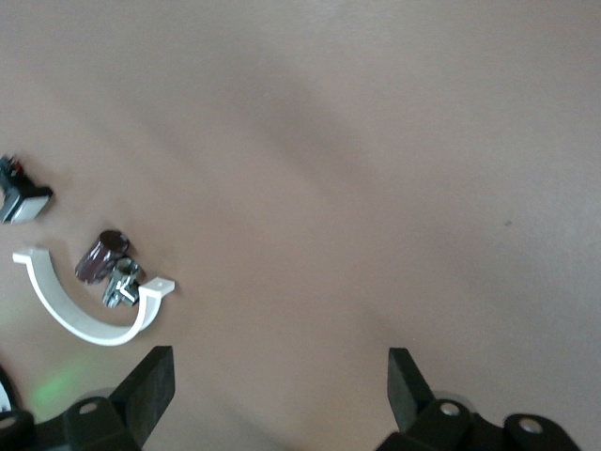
From the end effector fingertips to the white clip near (90, 320) it is 358 millimetres.
